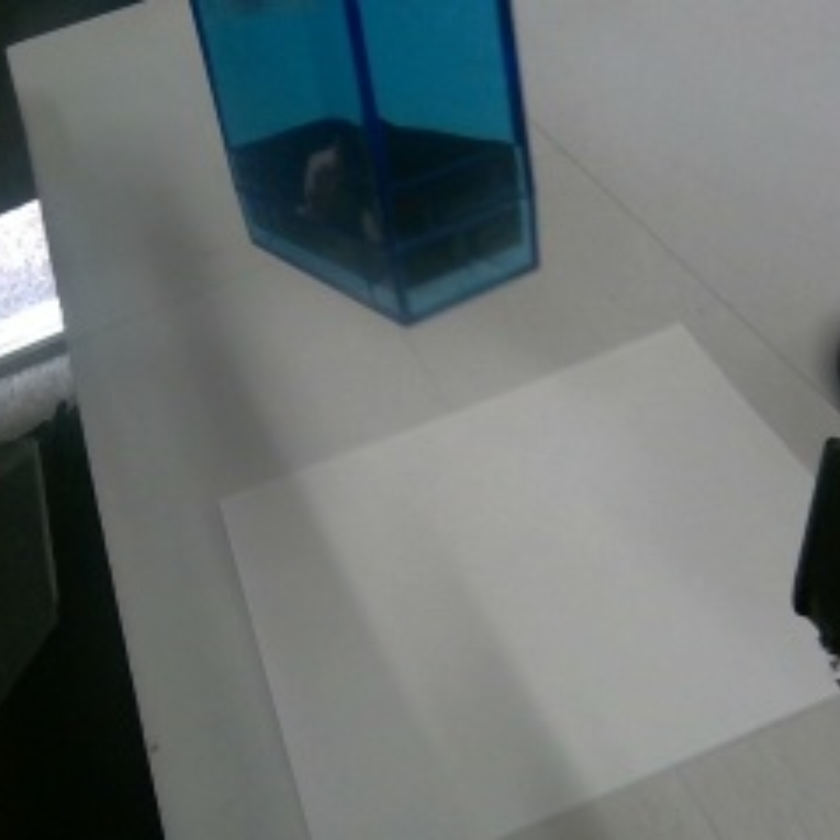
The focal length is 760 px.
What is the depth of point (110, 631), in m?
0.202
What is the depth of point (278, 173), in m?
0.106
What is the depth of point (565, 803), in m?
0.160
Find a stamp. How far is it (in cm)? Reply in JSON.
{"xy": [383, 141], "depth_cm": 8.3}
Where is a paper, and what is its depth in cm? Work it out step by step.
Position in the image: (523, 579)
Edges: (465, 406), (613, 788)
Size in the image = √((613 - 465)² + (788 - 406)²) = 410 px
Real size ≈ 10.6 cm
Depth = focal length × real size / size in the image = 760 × 10.6 / 410 = 19.6 cm
